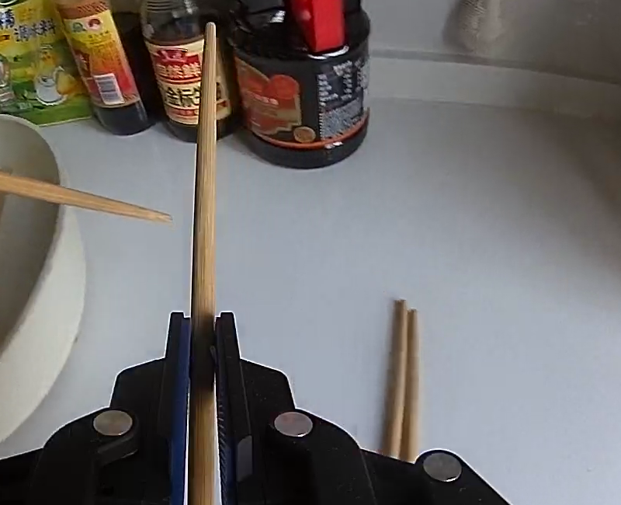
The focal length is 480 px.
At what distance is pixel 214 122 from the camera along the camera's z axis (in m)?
0.19

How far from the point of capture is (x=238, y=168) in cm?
36.9

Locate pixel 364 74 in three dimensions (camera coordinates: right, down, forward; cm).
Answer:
(4.2, -12.4, 32.4)

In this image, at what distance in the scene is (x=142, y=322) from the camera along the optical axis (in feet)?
0.95

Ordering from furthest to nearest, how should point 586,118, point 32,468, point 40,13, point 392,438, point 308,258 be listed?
point 586,118 > point 40,13 > point 308,258 > point 392,438 > point 32,468

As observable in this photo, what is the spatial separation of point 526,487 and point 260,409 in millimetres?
217

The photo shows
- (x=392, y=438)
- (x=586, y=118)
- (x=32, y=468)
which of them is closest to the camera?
(x=32, y=468)

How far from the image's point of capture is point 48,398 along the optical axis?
25.5 cm

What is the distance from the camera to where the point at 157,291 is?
0.30 meters

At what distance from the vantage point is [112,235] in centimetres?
33.1

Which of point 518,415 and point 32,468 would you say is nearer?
point 32,468

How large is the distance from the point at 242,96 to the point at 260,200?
79mm

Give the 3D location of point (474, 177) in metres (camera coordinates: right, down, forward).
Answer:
(0.131, -0.056, 0.358)

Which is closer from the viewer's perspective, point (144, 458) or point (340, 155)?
point (144, 458)

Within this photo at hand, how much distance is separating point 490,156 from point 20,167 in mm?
386

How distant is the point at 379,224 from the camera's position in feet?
1.09

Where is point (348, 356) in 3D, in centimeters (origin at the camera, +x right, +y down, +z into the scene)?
(2.4, 6.1, 27.7)

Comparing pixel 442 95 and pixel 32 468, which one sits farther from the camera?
pixel 442 95

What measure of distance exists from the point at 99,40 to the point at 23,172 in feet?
0.41

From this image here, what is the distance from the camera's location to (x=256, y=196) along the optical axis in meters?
0.35

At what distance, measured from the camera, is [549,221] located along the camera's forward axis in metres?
0.33

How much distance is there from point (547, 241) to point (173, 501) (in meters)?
0.33

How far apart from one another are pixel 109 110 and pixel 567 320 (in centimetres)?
39.3
